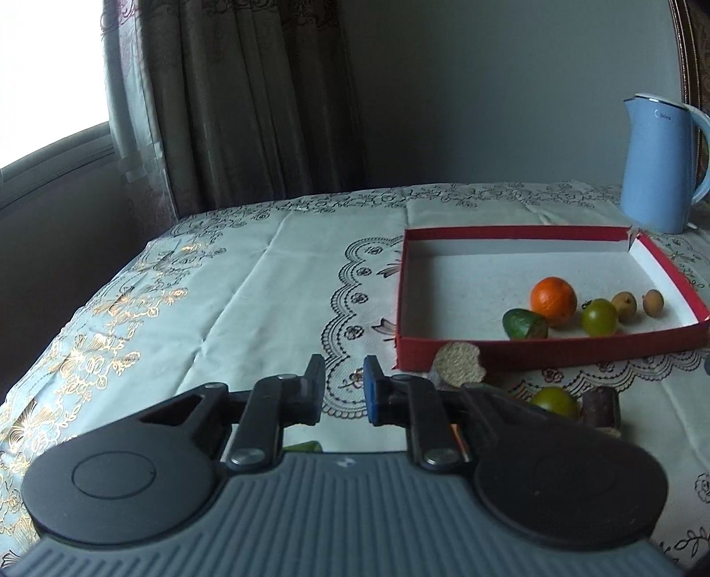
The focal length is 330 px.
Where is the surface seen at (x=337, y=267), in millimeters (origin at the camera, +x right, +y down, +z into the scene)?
(-10, -17, 390)

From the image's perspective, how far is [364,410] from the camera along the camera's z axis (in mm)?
216

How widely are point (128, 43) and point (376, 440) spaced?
88.7 cm

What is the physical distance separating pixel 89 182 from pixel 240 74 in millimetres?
483

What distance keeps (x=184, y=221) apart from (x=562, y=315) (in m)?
0.706

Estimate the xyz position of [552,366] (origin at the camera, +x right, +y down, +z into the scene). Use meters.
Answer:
(0.156, 0.064, 0.210)

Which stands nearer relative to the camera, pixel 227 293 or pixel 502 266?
pixel 502 266

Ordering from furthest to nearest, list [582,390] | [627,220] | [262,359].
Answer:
[627,220] > [262,359] > [582,390]

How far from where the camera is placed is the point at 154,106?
0.562 metres

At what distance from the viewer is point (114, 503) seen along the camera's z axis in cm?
3.8

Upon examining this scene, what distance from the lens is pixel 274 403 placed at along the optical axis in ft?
0.280

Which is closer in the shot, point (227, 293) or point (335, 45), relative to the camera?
point (227, 293)

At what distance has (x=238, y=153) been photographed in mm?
782

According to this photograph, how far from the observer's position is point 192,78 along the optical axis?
598 mm

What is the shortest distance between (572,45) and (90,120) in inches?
57.87

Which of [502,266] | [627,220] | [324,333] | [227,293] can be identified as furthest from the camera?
[627,220]

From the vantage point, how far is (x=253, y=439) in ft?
0.222

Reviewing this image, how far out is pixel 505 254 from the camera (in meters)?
0.353

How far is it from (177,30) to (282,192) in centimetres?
56.5

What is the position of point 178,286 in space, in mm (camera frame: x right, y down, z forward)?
(-222, 6, 401)

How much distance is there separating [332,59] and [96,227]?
1015 mm

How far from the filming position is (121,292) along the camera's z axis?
41.8cm

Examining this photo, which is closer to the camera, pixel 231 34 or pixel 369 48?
pixel 231 34
